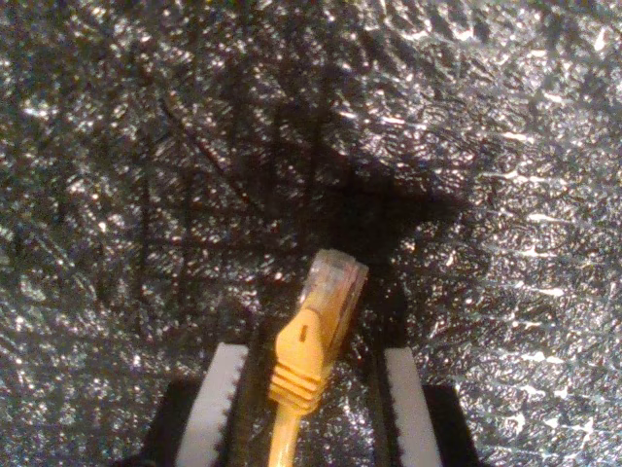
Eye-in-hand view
Checking: how far is the black foam mat at (117, 194) from my camera right now (inches)? Number only.
Answer: 5.1
Checking: how far is the spot at pixel (484, 263) from my camera right now (inches)? Number only.
Answer: 5.4
Checking: how far is the spot at pixel (239, 187) from my camera right now (inches)? Number only.
Answer: 5.1
